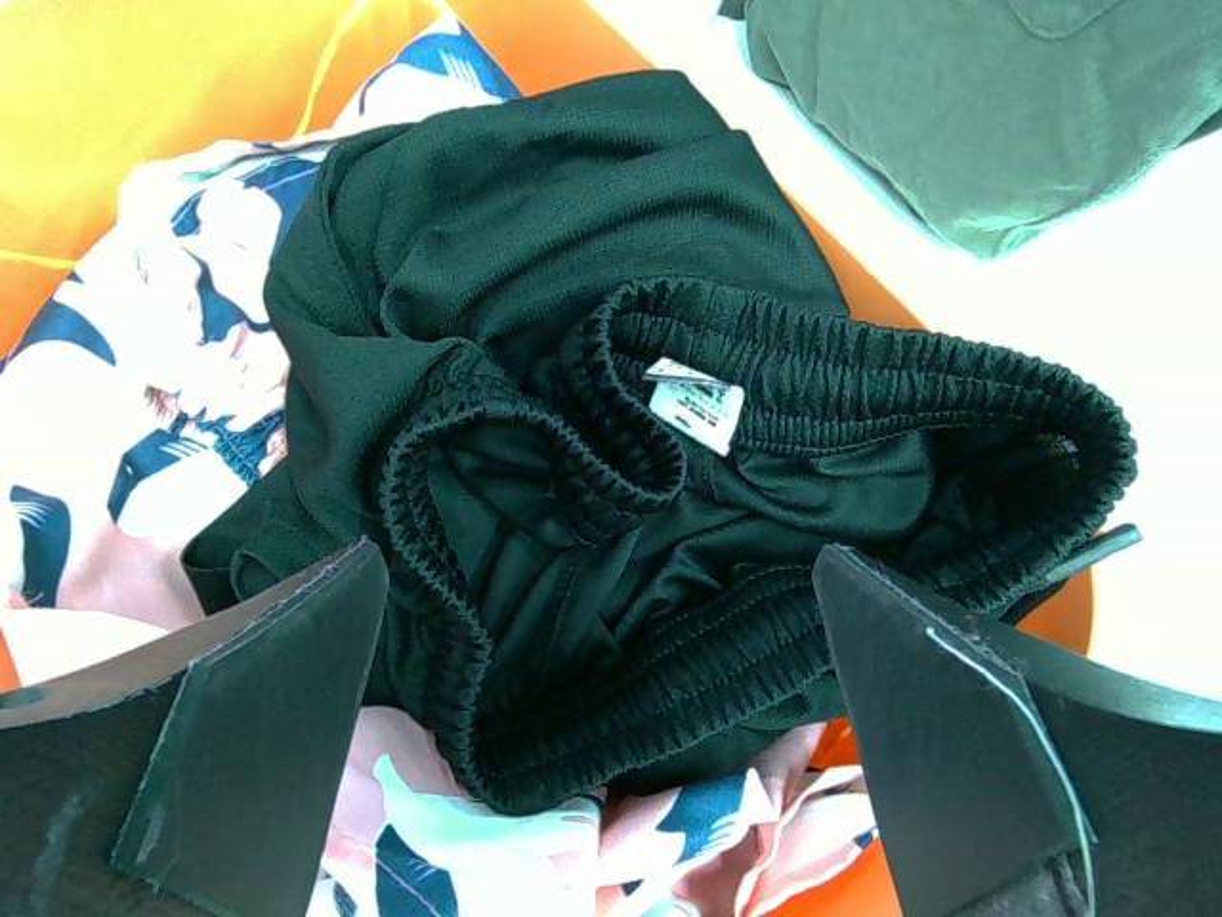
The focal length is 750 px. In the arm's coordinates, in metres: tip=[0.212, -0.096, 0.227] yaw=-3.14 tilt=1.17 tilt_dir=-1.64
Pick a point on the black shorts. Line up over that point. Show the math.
Black shorts: pixel (631, 497)
Spot straight below the gripper: (552, 615)
Error right in the picture ≈ 0.014 m
Error up in the picture ≈ 0.025 m
Picture right, in the arm's axes = (cos(yaw), sin(yaw)) = (cos(-3.14), sin(-3.14)) = (-1.000, -0.002)
Picture up, in the arm's axes = (-sin(yaw), cos(yaw)) = (0.002, -1.000)
Move = error right × picture right + error up × picture up = 0.014 × (-1.000, -0.002) + 0.025 × (0.002, -1.000) = (-0.014, -0.025) m
Goal = tip + move = (0.212, -0.096) + (-0.014, -0.025) = (0.198, -0.121) m
Distance to move = √((-0.014)² + (-0.025)²) = 0.029 m
Lined up before moving (within 0.02 m)? 0.029 ≥ 0.02, so no
